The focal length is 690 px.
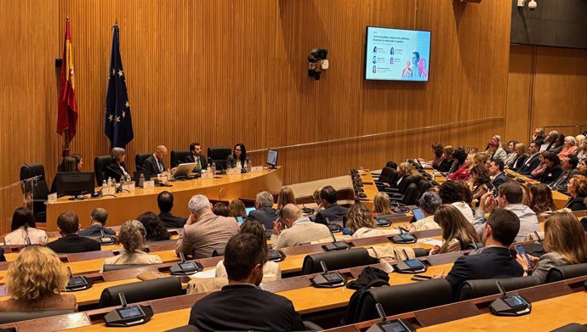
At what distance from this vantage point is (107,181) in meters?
9.80

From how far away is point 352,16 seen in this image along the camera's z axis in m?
15.3

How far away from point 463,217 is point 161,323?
258 cm

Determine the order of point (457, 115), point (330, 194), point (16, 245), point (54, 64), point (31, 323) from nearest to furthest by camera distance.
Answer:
point (31, 323) → point (16, 245) → point (330, 194) → point (54, 64) → point (457, 115)

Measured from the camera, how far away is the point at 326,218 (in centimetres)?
741

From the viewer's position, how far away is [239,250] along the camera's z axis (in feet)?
10.0

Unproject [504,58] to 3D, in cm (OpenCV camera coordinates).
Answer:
(576, -294, 1888)

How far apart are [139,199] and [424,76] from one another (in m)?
9.50

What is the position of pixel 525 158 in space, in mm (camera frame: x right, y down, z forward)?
(4731, -156, 14141)

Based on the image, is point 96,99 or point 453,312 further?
point 96,99

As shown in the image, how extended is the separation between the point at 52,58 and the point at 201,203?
590cm

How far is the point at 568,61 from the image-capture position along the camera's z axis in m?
21.6

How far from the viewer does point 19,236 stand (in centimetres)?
624

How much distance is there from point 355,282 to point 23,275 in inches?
71.3

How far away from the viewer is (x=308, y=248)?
541 centimetres

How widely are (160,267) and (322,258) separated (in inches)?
44.3

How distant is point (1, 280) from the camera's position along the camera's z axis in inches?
177

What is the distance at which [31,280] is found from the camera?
3457 mm

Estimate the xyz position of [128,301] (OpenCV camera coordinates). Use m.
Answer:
(-0.89, 0.73, 3.73)

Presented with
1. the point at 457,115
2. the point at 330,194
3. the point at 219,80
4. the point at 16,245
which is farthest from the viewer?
the point at 457,115

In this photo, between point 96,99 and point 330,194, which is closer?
point 330,194

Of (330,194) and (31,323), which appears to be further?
(330,194)

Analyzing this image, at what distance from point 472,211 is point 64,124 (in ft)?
21.3
